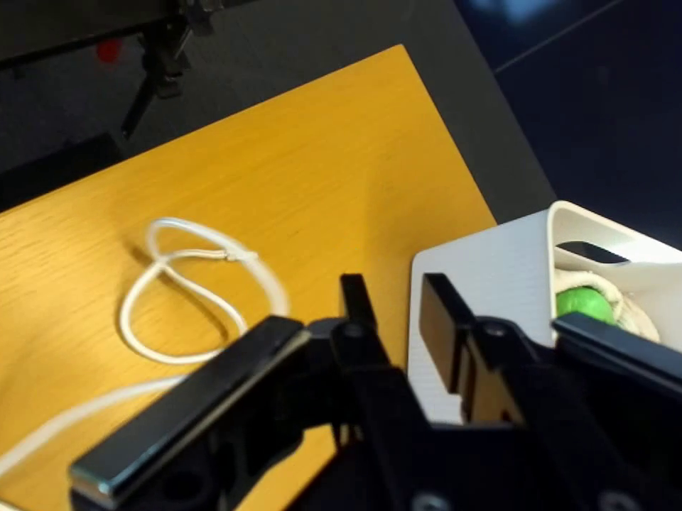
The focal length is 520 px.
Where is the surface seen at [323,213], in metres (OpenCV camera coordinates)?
(-0.016, -0.039, 0.479)

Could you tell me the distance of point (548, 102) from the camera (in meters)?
1.662

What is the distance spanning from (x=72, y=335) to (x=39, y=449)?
0.238 feet

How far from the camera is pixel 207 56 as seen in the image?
1.242 m

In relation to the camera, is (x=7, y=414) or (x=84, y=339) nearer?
(x=7, y=414)

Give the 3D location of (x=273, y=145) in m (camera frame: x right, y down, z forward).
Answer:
(-0.061, -0.099, 0.464)

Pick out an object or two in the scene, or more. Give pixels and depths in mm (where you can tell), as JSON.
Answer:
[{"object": "string", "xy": [90, 407]}, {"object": "clamp", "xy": [160, 71], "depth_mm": 435}]

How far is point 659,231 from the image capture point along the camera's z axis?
1597 millimetres

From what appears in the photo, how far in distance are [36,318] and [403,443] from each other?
1.067 ft

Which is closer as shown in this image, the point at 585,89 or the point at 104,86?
the point at 104,86

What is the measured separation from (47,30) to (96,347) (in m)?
0.220

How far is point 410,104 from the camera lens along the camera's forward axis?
575 mm

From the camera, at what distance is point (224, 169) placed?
1.413 ft

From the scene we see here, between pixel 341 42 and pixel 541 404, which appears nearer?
pixel 541 404

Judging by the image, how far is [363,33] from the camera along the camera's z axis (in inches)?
60.36

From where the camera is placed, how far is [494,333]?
0.401 feet

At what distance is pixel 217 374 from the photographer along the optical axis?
0.340 ft

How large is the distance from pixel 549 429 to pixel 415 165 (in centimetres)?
49.1
